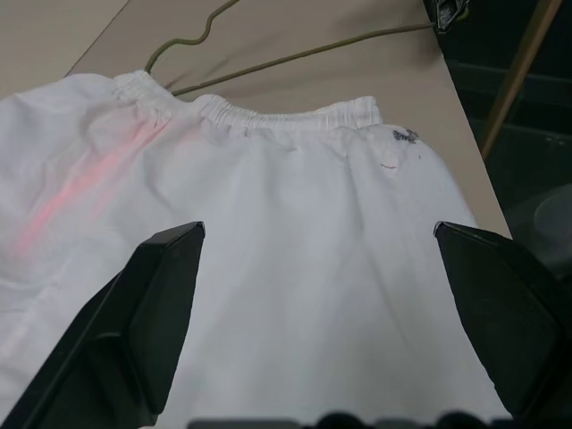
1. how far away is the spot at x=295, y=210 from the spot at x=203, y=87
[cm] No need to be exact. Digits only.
18
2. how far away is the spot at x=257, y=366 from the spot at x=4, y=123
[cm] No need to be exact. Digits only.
27
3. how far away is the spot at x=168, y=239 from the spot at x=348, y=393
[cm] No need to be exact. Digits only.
11
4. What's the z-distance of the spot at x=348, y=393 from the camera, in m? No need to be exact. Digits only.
0.15
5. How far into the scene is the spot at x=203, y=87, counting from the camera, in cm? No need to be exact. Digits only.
31
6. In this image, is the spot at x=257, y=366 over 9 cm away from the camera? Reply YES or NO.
YES
